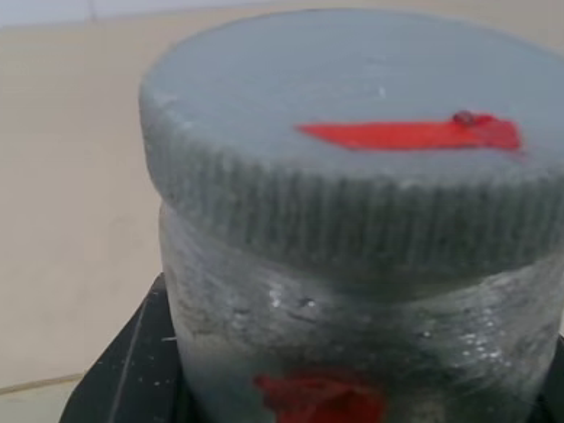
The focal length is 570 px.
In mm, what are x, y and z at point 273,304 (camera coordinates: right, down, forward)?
(-1, 9, 53)

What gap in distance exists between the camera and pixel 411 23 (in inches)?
2.82

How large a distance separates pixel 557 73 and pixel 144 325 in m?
0.056

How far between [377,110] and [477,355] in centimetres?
2.5

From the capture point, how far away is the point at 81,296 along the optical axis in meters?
0.175

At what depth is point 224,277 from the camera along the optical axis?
5.4 centimetres

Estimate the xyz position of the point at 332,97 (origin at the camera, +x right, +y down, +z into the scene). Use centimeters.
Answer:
(0.5, -1.1, 5.7)

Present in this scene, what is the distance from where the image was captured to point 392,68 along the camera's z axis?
62 millimetres

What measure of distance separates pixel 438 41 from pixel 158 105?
34 millimetres

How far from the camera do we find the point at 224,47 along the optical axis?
65 millimetres

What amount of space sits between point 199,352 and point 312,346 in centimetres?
1.3

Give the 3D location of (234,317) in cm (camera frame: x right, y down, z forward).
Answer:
(-0.5, 1.0, 5.4)

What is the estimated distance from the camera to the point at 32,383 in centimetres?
14.7

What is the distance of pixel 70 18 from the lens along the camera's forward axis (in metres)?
0.451

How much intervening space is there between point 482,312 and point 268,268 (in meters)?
0.020

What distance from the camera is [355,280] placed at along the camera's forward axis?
5.0cm

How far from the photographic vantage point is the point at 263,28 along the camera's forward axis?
2.72 inches
